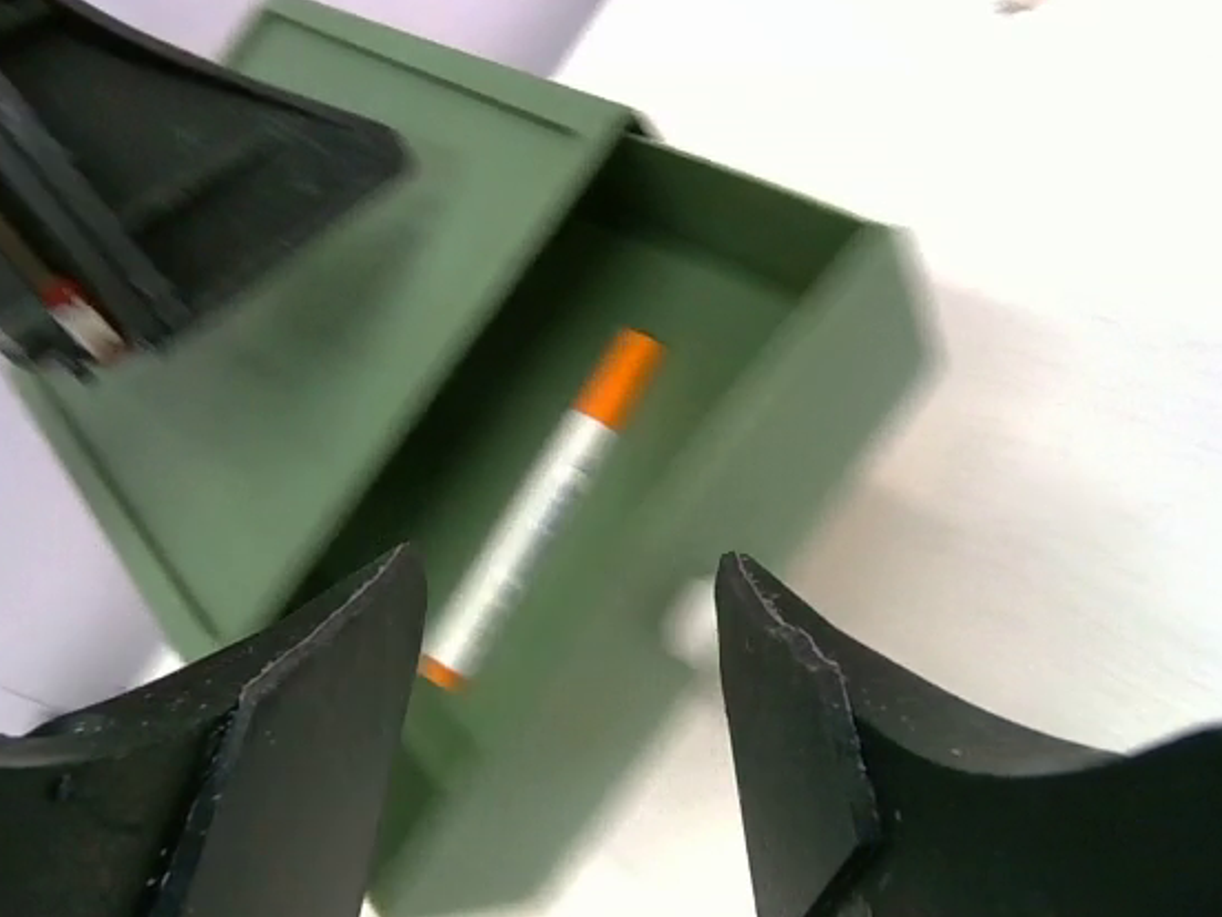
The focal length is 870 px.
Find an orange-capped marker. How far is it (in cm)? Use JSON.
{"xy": [539, 517], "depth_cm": 26.6}
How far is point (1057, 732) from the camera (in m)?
0.318
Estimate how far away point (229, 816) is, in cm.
7.4
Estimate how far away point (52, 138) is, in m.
0.161
